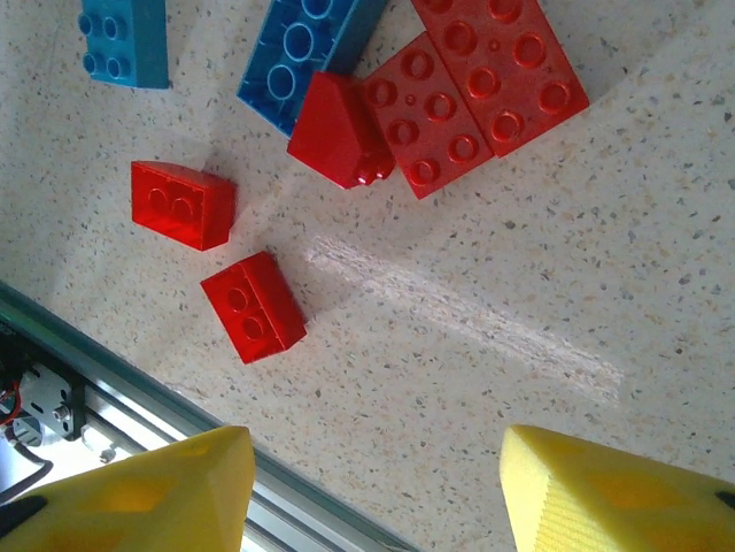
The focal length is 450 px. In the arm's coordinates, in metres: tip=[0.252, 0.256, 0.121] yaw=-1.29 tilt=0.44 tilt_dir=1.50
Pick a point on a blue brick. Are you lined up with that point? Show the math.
Blue brick: at (307, 37)
Going straight down, the gripper lands at: (482, 288)
Offset right in the picture ≈ -0.068 m
Offset up in the picture ≈ 0.099 m
Picture right, in the arm's axes = (cos(yaw), sin(yaw)) = (cos(-1.29), sin(-1.29)) = (0.277, -0.961)
Picture up, in the arm's axes = (-sin(yaw), cos(yaw)) = (0.961, 0.277)
Move = offset right × picture right + offset up × picture up = -0.068 × (0.277, -0.961) + 0.099 × (0.961, 0.277) = (0.076, 0.093) m
Goal = tip + move = (0.252, 0.256) + (0.076, 0.093) = (0.328, 0.349) m
Length of the move = √(0.076² + 0.093²) = 0.120 m
Lined up (within 0.02 m)? 0.120 ≥ 0.02, so no
